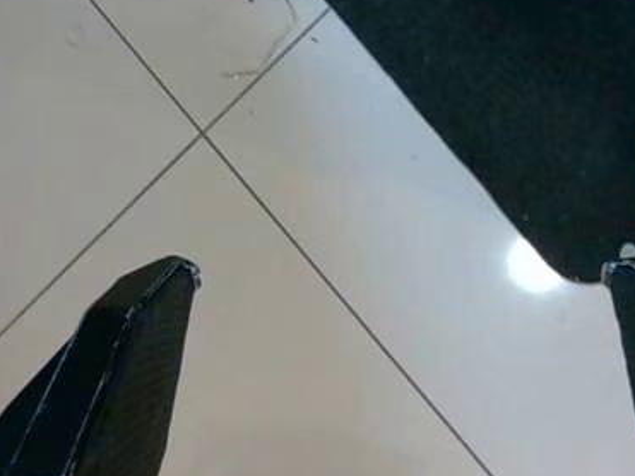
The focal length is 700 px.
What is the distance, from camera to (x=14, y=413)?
0.077 m

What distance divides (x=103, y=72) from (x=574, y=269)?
500 mm

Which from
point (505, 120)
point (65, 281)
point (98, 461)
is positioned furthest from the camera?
point (65, 281)

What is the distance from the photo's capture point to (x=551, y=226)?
0.612 metres

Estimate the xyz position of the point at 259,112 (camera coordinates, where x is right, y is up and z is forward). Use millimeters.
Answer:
(-56, 121, 666)

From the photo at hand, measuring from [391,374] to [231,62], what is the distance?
1.106 ft

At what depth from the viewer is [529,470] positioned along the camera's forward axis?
665mm

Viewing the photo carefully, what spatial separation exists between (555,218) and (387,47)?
215 millimetres

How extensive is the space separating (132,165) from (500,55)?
37.9cm

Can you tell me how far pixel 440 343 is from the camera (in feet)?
2.174

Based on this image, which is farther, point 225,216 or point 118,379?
point 225,216

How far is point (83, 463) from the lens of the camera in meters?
0.071

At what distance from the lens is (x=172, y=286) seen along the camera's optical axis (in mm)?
104

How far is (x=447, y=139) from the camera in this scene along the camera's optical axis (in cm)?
62.2

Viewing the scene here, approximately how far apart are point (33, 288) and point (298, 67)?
388 mm

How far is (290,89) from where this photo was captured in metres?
0.653

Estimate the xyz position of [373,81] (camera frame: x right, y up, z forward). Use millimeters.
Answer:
(51, 144, 631)

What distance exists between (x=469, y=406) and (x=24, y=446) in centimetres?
63.6

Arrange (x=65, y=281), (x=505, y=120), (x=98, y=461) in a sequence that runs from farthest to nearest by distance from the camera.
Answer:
(x=65, y=281)
(x=505, y=120)
(x=98, y=461)

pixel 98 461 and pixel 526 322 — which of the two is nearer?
pixel 98 461

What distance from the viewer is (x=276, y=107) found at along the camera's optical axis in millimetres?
660

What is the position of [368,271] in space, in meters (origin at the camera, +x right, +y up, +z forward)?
(0.049, -0.031, 0.667)

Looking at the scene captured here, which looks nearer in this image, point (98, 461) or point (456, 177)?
point (98, 461)
